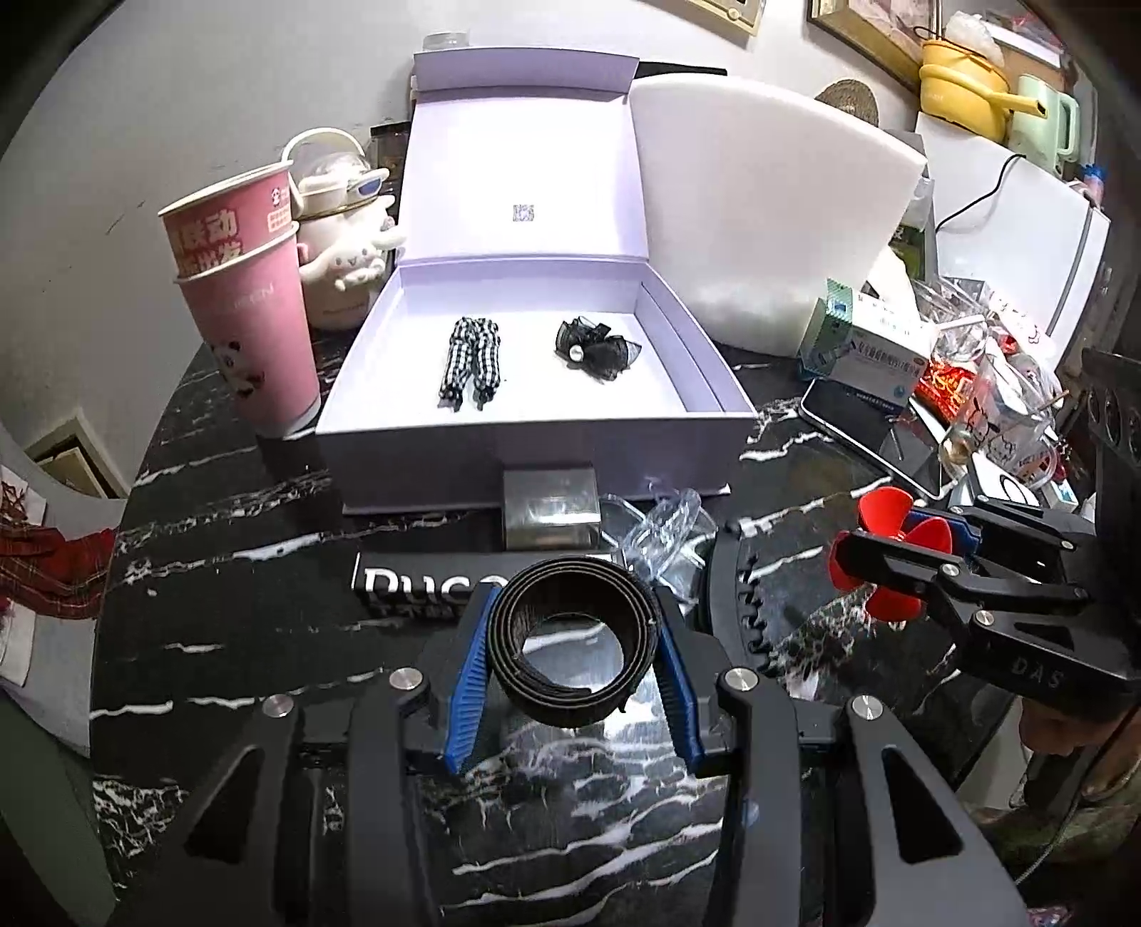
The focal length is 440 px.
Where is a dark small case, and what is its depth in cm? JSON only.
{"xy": [550, 501], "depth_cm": 19.4}
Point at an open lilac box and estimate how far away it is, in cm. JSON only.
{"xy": [531, 456], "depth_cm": 20.9}
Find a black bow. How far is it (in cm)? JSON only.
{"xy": [598, 348], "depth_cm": 30.5}
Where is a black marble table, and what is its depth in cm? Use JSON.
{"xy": [215, 572], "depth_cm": 18.5}
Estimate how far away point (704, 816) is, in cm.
13.3
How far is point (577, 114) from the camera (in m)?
0.326
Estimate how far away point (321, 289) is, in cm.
29.8
